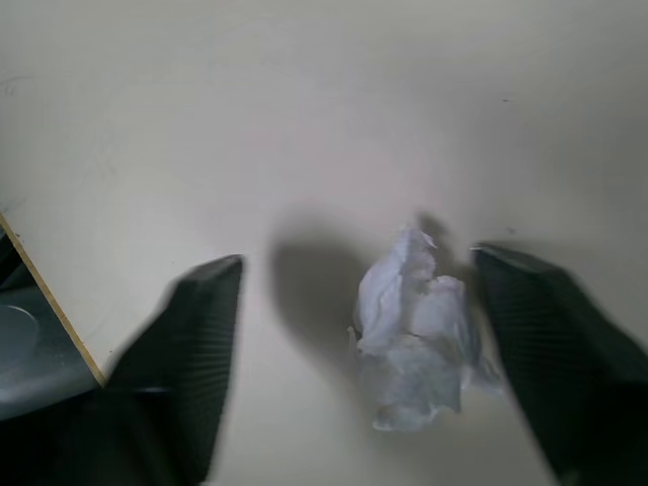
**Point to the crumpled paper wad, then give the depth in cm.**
[418, 329], 9.6cm

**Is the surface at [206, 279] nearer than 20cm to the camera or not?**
Yes.

